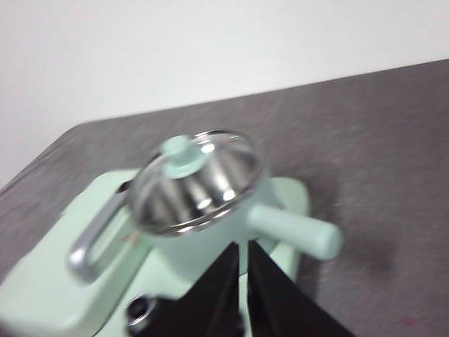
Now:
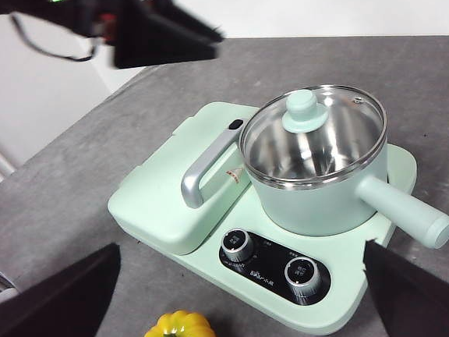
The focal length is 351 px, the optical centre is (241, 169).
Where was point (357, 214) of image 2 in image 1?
hidden
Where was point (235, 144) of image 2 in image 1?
[126, 207]
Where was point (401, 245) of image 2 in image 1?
[311, 271]
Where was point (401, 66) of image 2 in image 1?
[281, 113]
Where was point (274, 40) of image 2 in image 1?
[167, 110]
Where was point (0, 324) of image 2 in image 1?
on the gripper
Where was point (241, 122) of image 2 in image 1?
[128, 183]
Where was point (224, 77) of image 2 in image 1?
[120, 151]
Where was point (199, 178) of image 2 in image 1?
[88, 250]
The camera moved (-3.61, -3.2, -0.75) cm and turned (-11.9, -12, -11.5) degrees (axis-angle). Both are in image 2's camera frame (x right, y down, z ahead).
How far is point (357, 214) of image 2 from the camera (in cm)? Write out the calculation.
Same point in image 1: hidden, so can't triangulate
Estimated depth ≈ 36.3 cm
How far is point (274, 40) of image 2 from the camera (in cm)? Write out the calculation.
Same point in image 1: (167, 110)
Lens distortion: small
Without the rotation = (167, 110) rotated by (11.9, 12, 11.5) degrees = (260, 26)
Shift in x = 260 − 274 = -14 px
Pixels from centre = 260 − 241 = 19 px
Depth = (focal length × move right − pixels from centre × move ahead) ÷ shift = (351 × (-3.61) − 19 × (-0.75)) ÷ (-14) = (-1267.11 − (-14.25)) ÷ (-14) = -1252.86 ÷ (-14) = 89.5 cm
